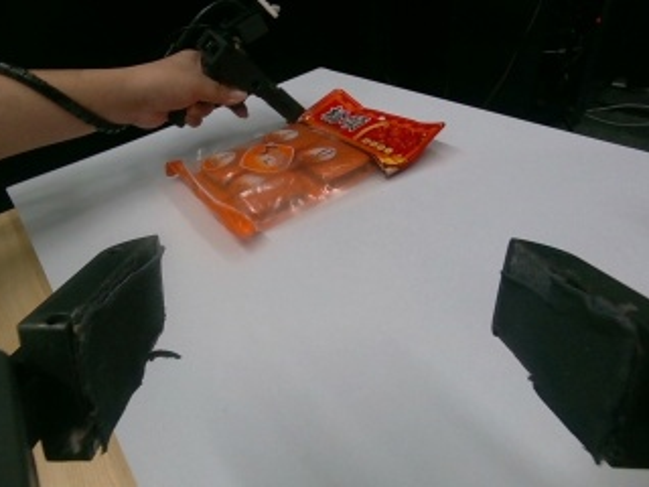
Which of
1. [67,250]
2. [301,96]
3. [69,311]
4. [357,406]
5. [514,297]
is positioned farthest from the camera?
[301,96]

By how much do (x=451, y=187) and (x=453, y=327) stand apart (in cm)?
16.9

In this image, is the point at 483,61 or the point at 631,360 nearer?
the point at 631,360

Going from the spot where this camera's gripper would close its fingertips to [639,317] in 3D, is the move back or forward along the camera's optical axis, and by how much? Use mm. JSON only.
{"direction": "back", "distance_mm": 46}

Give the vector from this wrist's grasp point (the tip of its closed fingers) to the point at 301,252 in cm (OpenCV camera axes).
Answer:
(-1.8, 0.1, 25.0)

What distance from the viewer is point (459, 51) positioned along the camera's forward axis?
146.4 cm

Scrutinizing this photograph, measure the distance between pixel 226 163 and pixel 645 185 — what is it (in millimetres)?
378

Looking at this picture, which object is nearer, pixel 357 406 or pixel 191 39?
pixel 357 406

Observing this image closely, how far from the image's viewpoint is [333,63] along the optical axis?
1612 mm

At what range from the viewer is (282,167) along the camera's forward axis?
17.22 inches

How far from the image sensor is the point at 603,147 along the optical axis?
1.476ft

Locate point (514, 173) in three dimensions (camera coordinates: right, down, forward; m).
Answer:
(0.176, -0.066, 0.429)

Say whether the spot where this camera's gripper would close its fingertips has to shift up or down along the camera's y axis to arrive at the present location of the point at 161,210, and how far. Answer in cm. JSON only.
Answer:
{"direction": "up", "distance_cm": 4.0}

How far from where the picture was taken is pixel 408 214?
39.2 cm

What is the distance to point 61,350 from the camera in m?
0.060

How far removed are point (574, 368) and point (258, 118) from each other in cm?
56.1

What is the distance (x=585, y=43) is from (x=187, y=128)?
1647 millimetres

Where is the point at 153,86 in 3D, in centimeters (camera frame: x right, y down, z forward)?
(-17.3, -15.9, 43.0)

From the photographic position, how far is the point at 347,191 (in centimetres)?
43.0

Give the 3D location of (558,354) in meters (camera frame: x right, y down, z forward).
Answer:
(0.041, 0.019, 0.081)

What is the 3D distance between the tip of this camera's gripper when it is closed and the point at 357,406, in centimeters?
16.5

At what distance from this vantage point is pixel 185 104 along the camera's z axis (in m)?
0.460

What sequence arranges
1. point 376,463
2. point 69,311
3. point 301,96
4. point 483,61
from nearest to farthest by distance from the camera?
point 69,311 < point 376,463 < point 301,96 < point 483,61

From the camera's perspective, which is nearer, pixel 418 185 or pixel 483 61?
pixel 418 185

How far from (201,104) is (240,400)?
0.335 meters

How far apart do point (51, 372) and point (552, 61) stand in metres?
1.916

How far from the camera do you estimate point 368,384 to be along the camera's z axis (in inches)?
10.38
